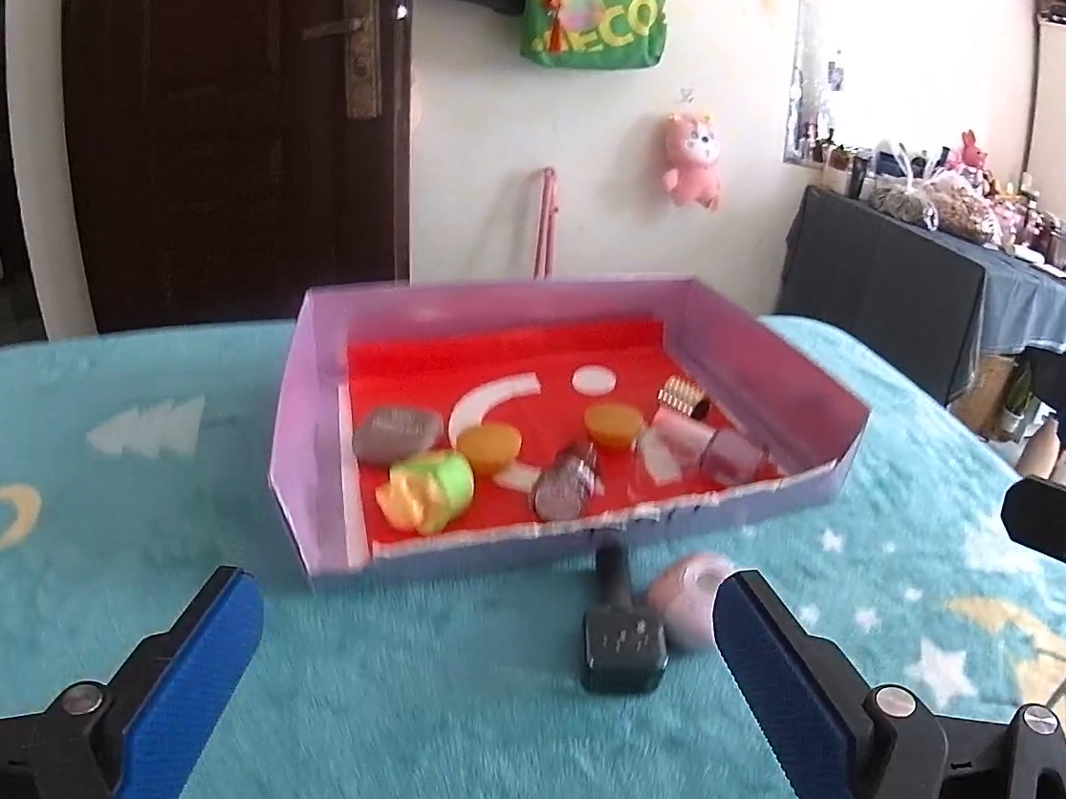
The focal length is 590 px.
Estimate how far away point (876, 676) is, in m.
0.207
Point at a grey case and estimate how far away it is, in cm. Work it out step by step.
Pixel: (399, 431)
Edge pixels: (353, 436), (440, 436)
Span in pixels = 440 − 353 = 87 px
True span ≈ 5.1 cm
Depth = focal length × true span ÷ span in pixels = 590 × 5.1 ÷ 87 = 34.6 cm
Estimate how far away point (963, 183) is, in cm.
114.3
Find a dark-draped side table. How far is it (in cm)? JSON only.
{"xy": [920, 300], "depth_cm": 103.7}
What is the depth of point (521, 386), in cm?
42.3
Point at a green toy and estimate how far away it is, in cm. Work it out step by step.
Pixel: (429, 489)
Edge pixels: (382, 515), (471, 471)
Span in pixels = √((471 − 382)² + (515 − 471)²) = 99 px
True span ≈ 4.8 cm
Depth = focal length × true span ÷ span in pixels = 590 × 4.8 ÷ 99 = 28.6 cm
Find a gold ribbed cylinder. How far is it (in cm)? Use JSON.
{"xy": [681, 400], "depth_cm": 37.4}
